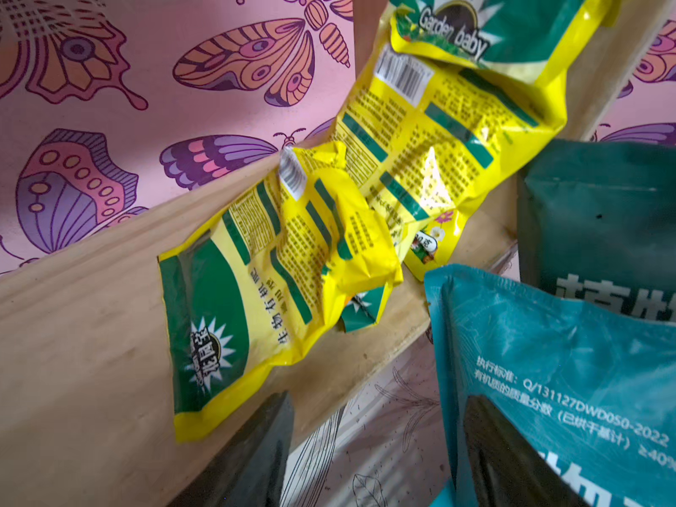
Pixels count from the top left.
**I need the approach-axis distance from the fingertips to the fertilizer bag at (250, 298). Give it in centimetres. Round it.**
In the gripper's forward direction, the gap from the tips to the fertilizer bag at (250, 298) measures 6 centimetres.

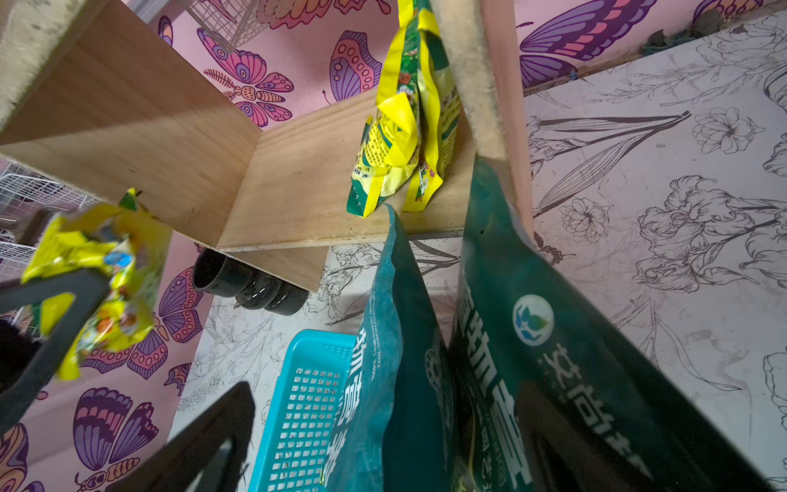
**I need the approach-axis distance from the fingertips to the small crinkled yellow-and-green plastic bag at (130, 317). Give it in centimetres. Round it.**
In the gripper's forward direction, the gap from the tips to the small crinkled yellow-and-green plastic bag at (130, 317) measures 6 centimetres.

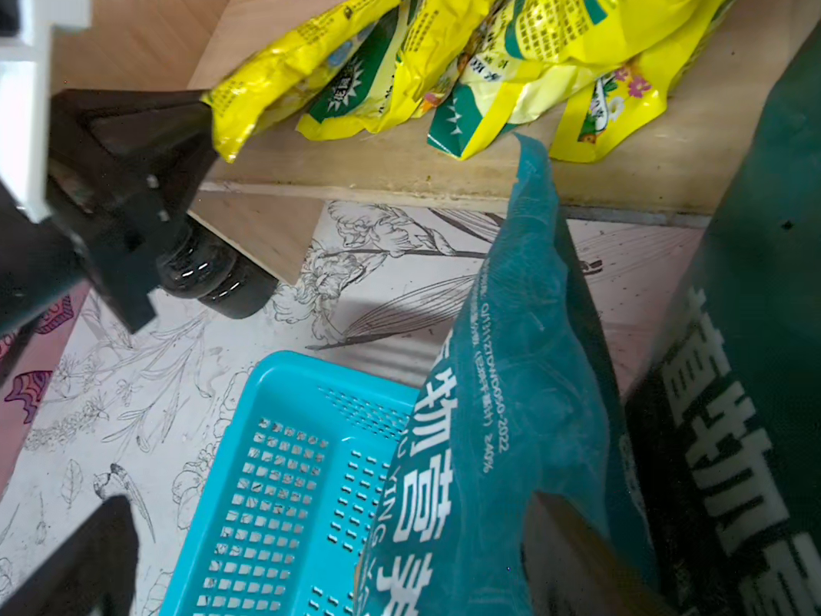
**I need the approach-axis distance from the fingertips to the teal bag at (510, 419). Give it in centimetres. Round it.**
In the gripper's forward direction, the gap from the tips to the teal bag at (510, 419) measures 6 centimetres.

